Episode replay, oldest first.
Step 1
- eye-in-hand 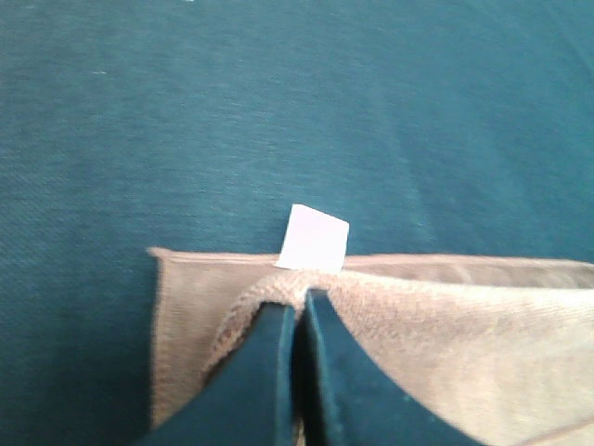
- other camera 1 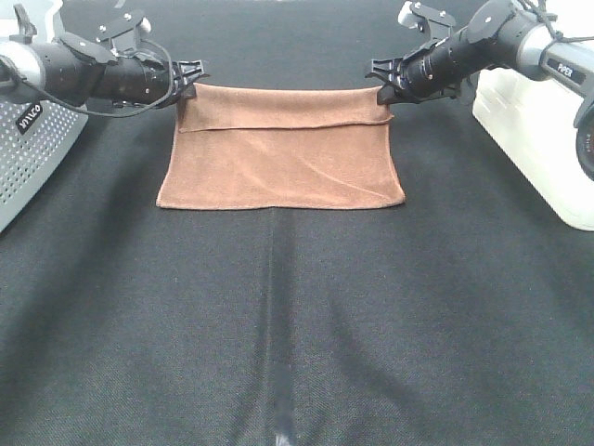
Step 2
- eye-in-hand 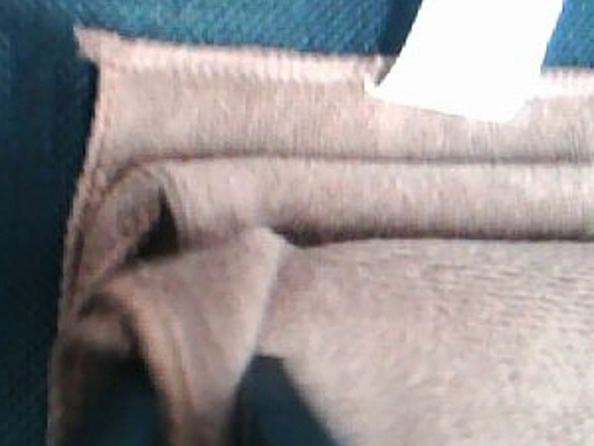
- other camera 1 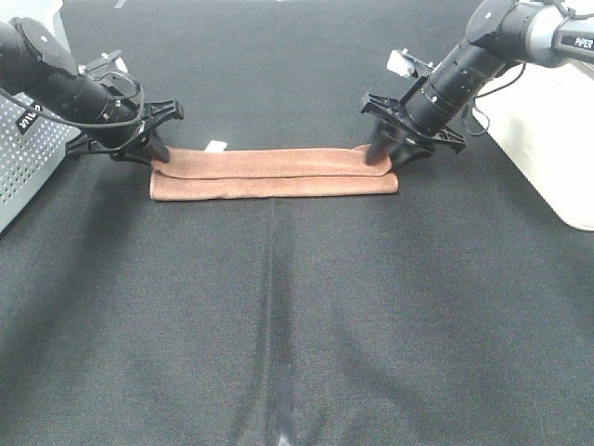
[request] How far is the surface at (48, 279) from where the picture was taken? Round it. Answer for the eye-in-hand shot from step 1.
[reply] ~16 cm
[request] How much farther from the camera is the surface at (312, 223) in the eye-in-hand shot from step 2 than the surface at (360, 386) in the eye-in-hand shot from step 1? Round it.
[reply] 9 cm
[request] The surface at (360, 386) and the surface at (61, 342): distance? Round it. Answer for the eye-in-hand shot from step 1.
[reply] ~12 cm
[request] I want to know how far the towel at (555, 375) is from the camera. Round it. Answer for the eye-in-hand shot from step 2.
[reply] ~16 cm
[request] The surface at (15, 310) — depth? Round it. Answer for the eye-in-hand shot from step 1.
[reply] ~15 cm
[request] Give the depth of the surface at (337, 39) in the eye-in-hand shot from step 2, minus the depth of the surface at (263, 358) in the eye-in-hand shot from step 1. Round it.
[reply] 9 cm
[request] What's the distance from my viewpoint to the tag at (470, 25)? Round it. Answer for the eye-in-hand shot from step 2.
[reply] ~18 cm
